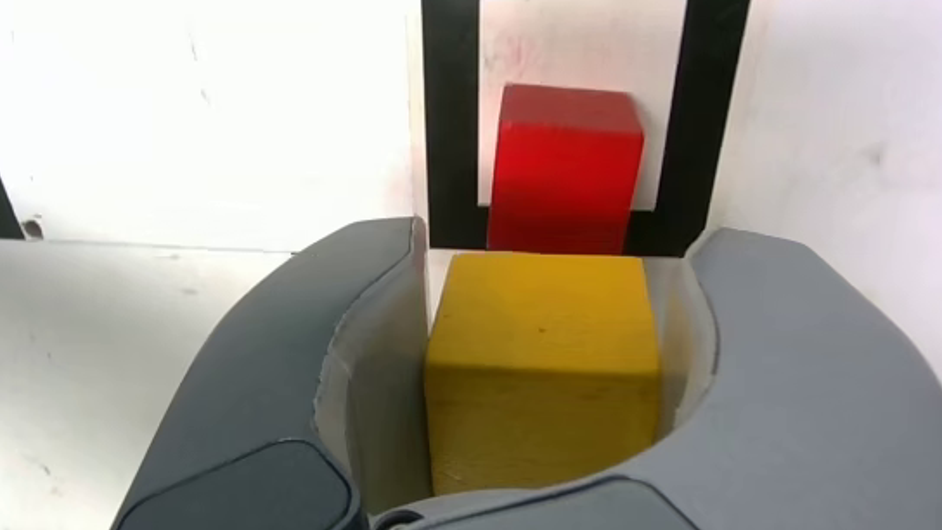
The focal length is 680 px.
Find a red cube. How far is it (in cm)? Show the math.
Pixel: (570, 146)
Edges: (495, 166), (636, 178)
Span in pixels = √((636 - 495)² + (178 - 166)²) = 142 px
Real span ≈ 3.9 cm
Depth = focal length · real span / span in pixels = 680 · 3.9 / 142 = 18.7 cm
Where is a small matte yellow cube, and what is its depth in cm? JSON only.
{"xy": [542, 359], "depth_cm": 11.7}
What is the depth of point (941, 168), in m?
0.21
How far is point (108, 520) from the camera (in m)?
0.37
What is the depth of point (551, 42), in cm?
21.0
